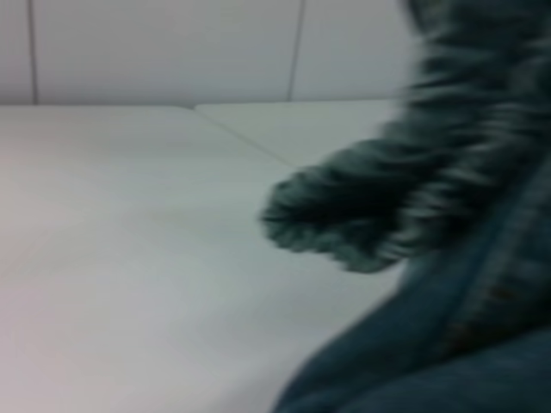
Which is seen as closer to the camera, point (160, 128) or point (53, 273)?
point (53, 273)

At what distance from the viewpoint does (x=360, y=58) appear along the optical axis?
88.9cm

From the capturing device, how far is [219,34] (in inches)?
27.83

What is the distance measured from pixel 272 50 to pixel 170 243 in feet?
1.599

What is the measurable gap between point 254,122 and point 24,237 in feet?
1.329

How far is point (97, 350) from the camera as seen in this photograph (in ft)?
0.831

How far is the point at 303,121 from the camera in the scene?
2.451ft

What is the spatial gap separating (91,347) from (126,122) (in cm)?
40.0

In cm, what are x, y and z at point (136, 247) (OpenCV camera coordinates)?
(-9.7, 2.6, 34.9)

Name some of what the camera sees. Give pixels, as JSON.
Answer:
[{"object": "frayed hem", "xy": [344, 224]}]

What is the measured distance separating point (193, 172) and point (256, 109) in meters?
0.295

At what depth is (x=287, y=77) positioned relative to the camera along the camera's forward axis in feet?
2.667

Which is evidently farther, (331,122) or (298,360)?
(331,122)

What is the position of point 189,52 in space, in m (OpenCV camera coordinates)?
(-0.121, -0.207, 0.695)

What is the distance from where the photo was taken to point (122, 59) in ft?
2.128

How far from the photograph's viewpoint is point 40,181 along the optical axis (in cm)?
41.9

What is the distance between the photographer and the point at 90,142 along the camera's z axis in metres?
0.525
